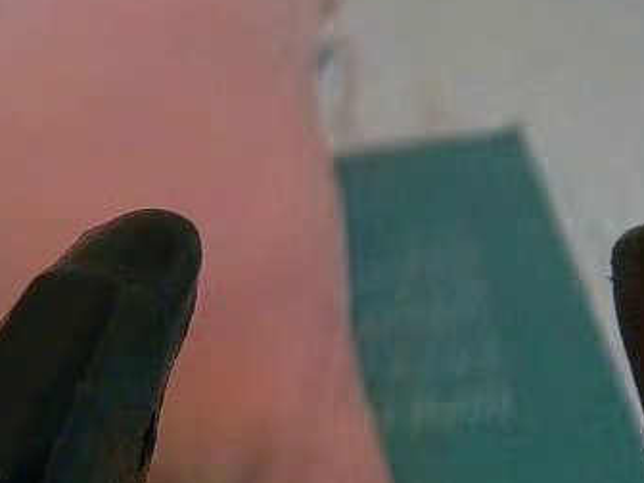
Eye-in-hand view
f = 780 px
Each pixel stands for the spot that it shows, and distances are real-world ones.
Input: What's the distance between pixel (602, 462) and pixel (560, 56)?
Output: That's roughly 387 millimeters.
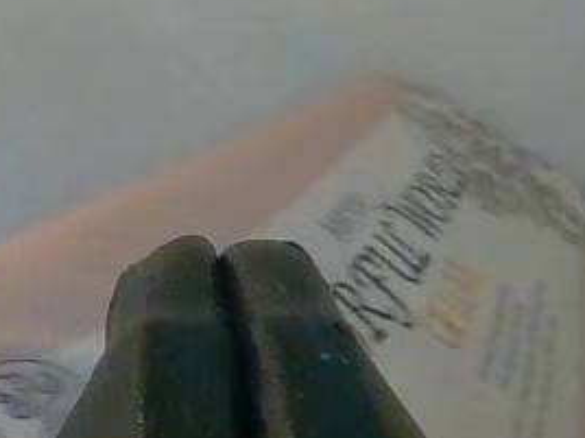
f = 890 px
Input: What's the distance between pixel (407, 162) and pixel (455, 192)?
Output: That's roughly 68 millimeters.
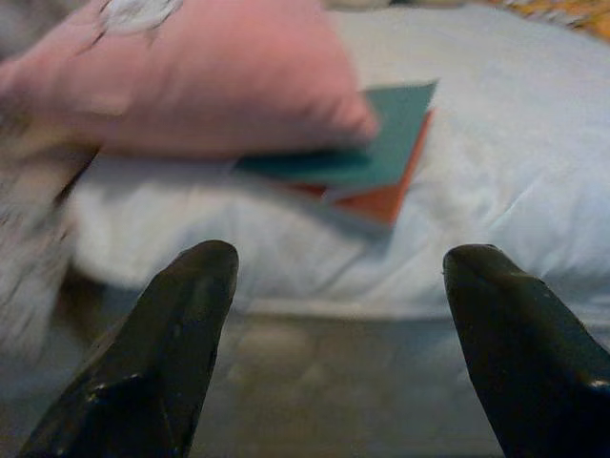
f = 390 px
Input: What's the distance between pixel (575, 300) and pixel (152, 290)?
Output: That's roughly 399 millimeters.
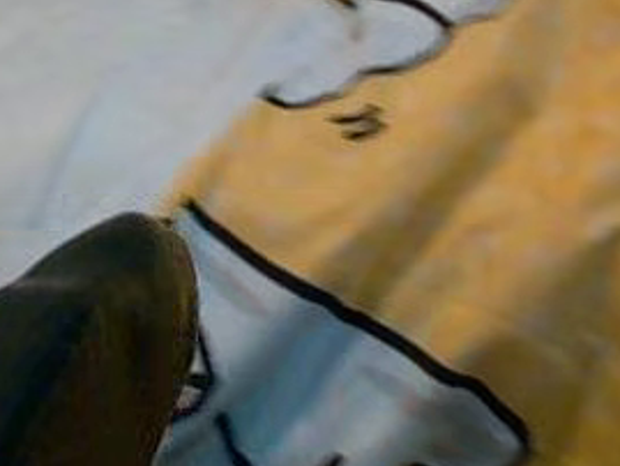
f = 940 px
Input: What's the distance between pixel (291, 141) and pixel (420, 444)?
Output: That's roughly 136 millimeters.
